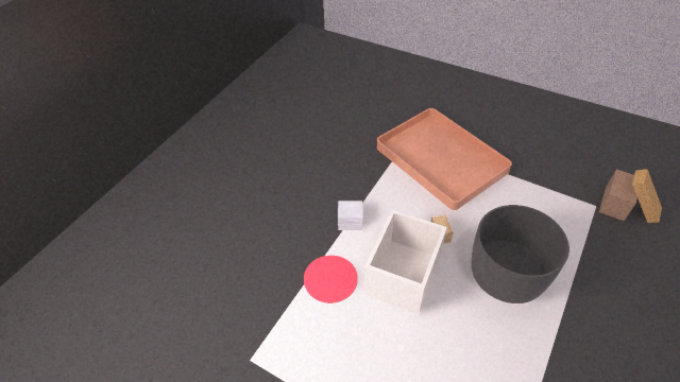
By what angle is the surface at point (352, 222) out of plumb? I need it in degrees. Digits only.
3
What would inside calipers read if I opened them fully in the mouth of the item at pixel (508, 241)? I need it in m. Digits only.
0.143
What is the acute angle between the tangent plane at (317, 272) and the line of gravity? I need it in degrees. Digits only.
90
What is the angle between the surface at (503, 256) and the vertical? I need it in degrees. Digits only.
90
